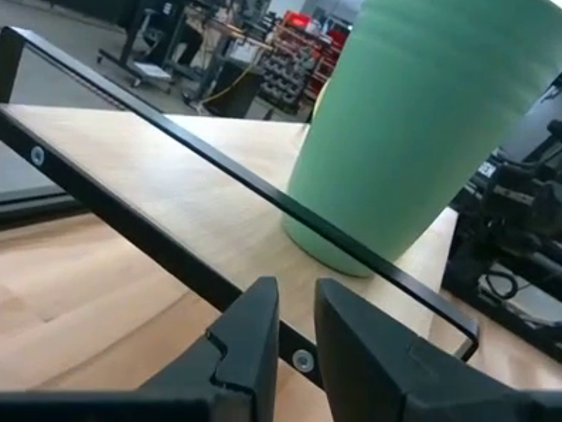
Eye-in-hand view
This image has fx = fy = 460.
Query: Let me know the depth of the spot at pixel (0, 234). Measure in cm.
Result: ~40.0 cm
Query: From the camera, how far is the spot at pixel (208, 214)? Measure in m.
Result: ~0.194 m
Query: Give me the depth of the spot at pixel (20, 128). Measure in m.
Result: ~0.176 m
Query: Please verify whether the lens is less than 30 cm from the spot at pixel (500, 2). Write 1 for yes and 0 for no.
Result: 1
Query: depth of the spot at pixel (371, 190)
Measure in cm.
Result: ~19.0 cm
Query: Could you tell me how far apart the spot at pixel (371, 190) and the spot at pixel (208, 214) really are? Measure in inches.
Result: ~2.7 in
